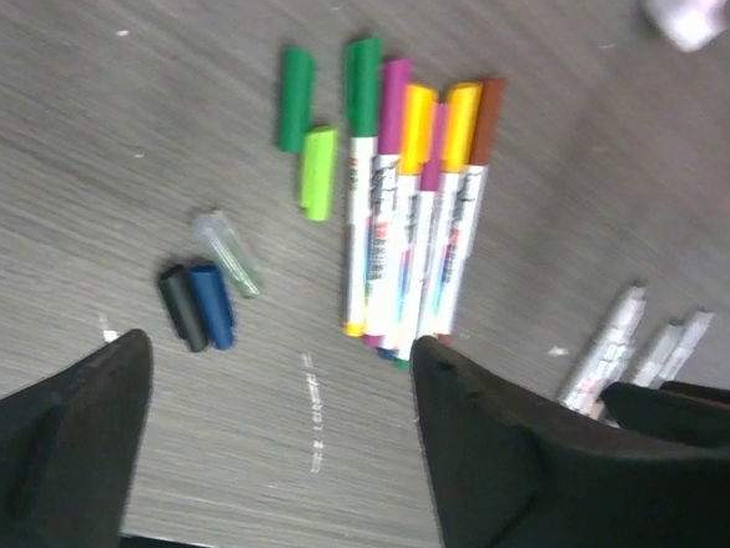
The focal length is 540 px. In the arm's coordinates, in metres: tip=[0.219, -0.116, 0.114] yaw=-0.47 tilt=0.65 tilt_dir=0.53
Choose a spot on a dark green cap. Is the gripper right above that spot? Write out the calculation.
Dark green cap: pixel (297, 65)
Spot straight below the gripper: (193, 250)
Gap right in the picture ≈ 0.043 m
Gap up in the picture ≈ 0.077 m
Picture right, in the arm's axes = (cos(yaw), sin(yaw)) = (cos(-0.47), sin(-0.47)) = (0.892, -0.453)
Picture up, in the arm's axes = (-sin(yaw), cos(yaw)) = (0.453, 0.892)
Move = gap right × picture right + gap up × picture up = 0.043 × (0.892, -0.453) + 0.077 × (0.453, 0.892) = (0.073, 0.049) m
Goal = tip + move = (0.219, -0.116) + (0.073, 0.049) = (0.292, -0.067) m
Length of the move = √(0.073² + 0.049²) = 0.088 m
Lined up (within 0.02 m)? 0.088 ≥ 0.02, so no
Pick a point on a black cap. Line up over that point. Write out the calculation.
Black cap: pixel (176, 290)
Spot straight below the gripper: (193, 250)
Gap right in the picture ≈ -0.011 m
Gap up in the picture ≈ -0.014 m
Picture right, in the arm's axes = (cos(yaw), sin(yaw)) = (cos(-0.47), sin(-0.47)) = (0.892, -0.453)
Picture up, in the arm's axes = (-sin(yaw), cos(yaw)) = (0.453, 0.892)
Move = gap right × picture right + gap up × picture up = -0.011 × (0.892, -0.453) + (-0.014) × (0.453, 0.892) = (-0.016, -0.008) m
Goal = tip + move = (0.219, -0.116) + (-0.016, -0.008) = (0.203, -0.124) m
Length of the move = √((-0.016)² + (-0.008)²) = 0.018 m
Lined up already (within 0.02 m)? 0.018 < 0.02, so yes
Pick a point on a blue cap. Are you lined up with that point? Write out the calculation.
Blue cap: pixel (209, 285)
Spot straight below the gripper: (193, 250)
Gap right in the picture ≈ 0.003 m
Gap up in the picture ≈ -0.013 m
Picture right, in the arm's axes = (cos(yaw), sin(yaw)) = (cos(-0.47), sin(-0.47)) = (0.892, -0.453)
Picture up, in the arm's axes = (-sin(yaw), cos(yaw)) = (0.453, 0.892)
Move = gap right × picture right + gap up × picture up = 0.003 × (0.892, -0.453) + (-0.013) × (0.453, 0.892) = (-0.003, -0.013) m
Goal = tip + move = (0.219, -0.116) + (-0.003, -0.013) = (0.216, -0.129) m
Length of the move = √((-0.003)² + (-0.013)²) = 0.013 m
Lined up (within 0.02 m)? 0.013 < 0.02, so yes
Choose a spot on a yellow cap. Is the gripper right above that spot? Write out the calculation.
Yellow cap: pixel (466, 90)
Spot straight below the gripper: (193, 250)
Gap right in the picture ≈ 0.127 m
Gap up in the picture ≈ 0.068 m
Picture right, in the arm's axes = (cos(yaw), sin(yaw)) = (cos(-0.47), sin(-0.47)) = (0.892, -0.453)
Picture up, in the arm's axes = (-sin(yaw), cos(yaw)) = (0.453, 0.892)
Move = gap right × picture right + gap up × picture up = 0.127 × (0.892, -0.453) + 0.068 × (0.453, 0.892) = (0.144, 0.003) m
Goal = tip + move = (0.219, -0.116) + (0.144, 0.003) = (0.363, -0.113) m
Length of the move = √(0.144² + 0.003²) = 0.144 m
Lined up (within 0.02 m)? 0.144 ≥ 0.02, so no
